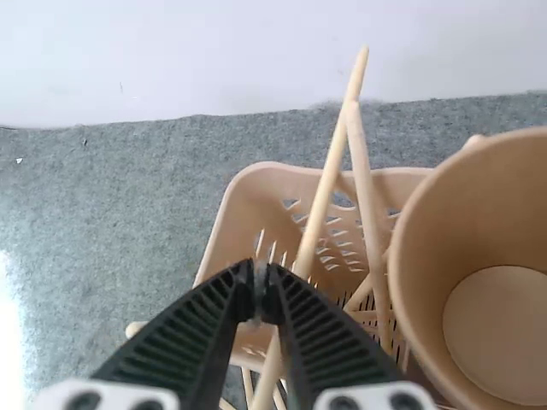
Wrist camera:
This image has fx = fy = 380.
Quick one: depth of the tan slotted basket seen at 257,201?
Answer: Somewhere near 6.9 inches.
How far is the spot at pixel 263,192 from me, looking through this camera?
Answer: That's 6.9 inches.
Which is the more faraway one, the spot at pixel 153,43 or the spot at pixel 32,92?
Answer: It would be the spot at pixel 32,92.
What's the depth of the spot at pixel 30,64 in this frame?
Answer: Roughly 15.1 inches.
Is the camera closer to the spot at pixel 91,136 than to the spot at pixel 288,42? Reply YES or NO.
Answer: NO.
